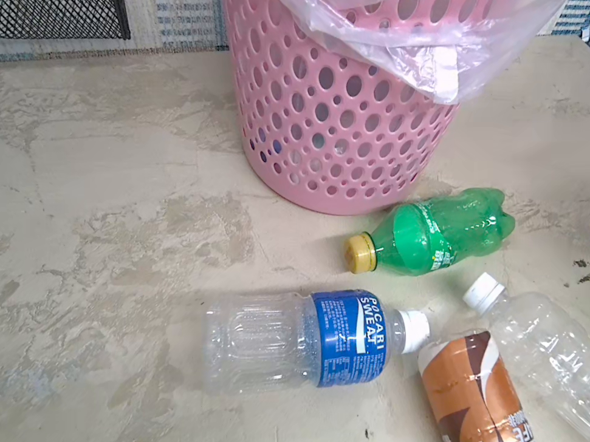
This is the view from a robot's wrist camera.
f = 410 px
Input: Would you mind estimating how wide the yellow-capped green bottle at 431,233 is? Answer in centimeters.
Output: About 5.5 cm.
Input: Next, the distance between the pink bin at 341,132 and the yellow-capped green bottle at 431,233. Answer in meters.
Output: I'd say 0.104 m.
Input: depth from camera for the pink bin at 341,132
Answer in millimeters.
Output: Somewhere near 305 mm.
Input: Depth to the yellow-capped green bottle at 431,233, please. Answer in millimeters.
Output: Roughly 335 mm from the viewpoint.
